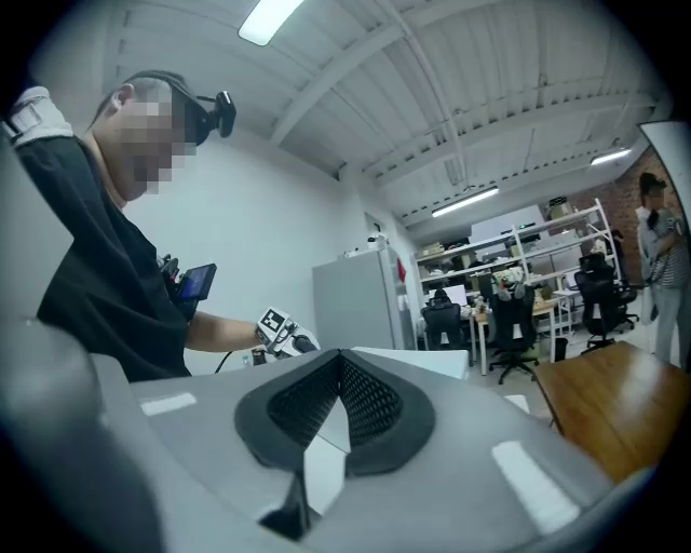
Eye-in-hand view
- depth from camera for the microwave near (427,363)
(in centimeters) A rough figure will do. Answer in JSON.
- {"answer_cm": 40}
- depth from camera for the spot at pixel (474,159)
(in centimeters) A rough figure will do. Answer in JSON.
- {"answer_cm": 177}
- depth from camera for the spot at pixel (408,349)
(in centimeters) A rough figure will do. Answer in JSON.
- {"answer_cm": 89}
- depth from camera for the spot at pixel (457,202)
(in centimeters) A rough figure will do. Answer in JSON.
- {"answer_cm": 224}
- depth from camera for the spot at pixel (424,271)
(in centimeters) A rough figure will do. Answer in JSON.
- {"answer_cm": 312}
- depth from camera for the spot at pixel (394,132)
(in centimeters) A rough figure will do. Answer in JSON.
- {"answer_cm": 145}
